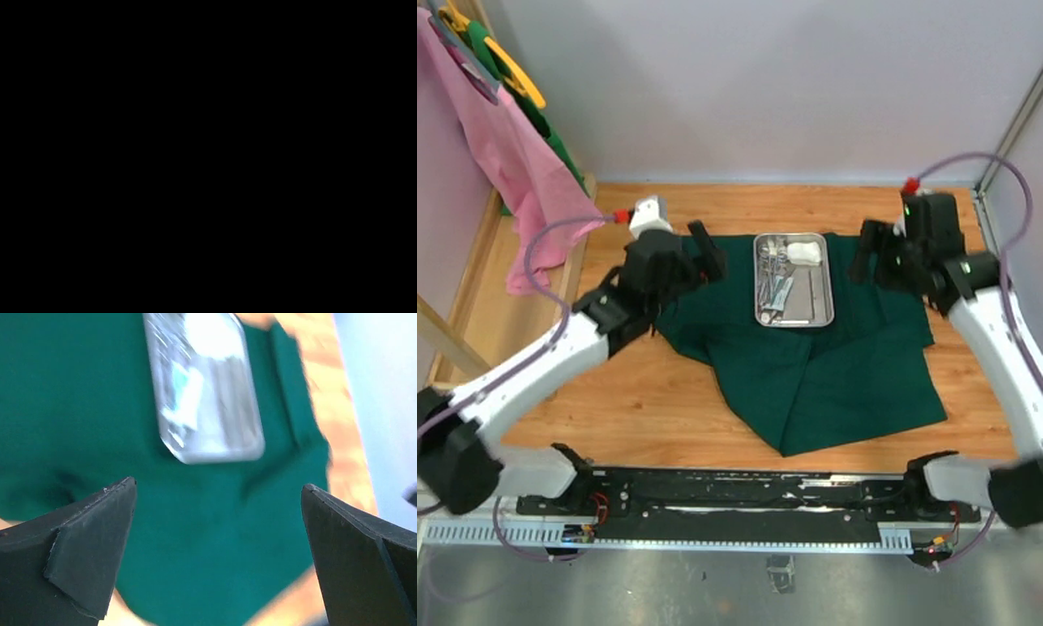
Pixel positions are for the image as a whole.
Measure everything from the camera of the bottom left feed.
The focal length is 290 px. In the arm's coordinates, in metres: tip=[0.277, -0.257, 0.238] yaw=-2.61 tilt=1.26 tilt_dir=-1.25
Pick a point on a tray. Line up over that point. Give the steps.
Tray: at (200, 385)
Spot straight below the gripper: (111, 519)
Error right in the picture ~ 0.104 m
Error up in the picture ~ 0.211 m
Picture right, in the arm's axes = (cos(yaw), sin(yaw)) = (cos(-2.61), sin(-2.61)) = (-0.862, -0.507)
Picture up, in the arm's axes = (-sin(yaw), cos(yaw)) = (0.507, -0.862)
Move = error right * picture right + error up * picture up = 0.104 * (-0.862, -0.507) + 0.211 * (0.507, -0.862) = (0.017, -0.235) m
New position = tip + move = (0.277, -0.257) + (0.017, -0.235) = (0.294, -0.492) m
Length of the move = sqrt(0.017**2 + (-0.235)**2) = 0.236 m
Already lined up (within 0.02 m)? 0.236 >= 0.02, so no
